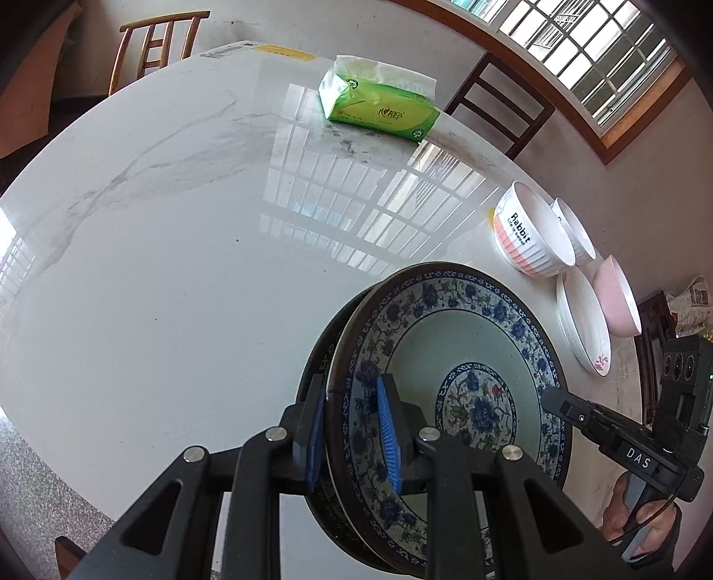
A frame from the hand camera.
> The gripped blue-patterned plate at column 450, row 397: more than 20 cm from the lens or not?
No
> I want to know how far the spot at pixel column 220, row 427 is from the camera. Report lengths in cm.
12.0
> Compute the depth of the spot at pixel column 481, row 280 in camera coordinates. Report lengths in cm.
18.3
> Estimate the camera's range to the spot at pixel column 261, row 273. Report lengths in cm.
16.3
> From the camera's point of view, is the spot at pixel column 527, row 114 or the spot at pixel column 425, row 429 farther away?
spot at pixel column 527, row 114
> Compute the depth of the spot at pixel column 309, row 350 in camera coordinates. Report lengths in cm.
15.5
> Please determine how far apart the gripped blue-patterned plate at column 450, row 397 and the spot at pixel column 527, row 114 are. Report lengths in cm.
113.4
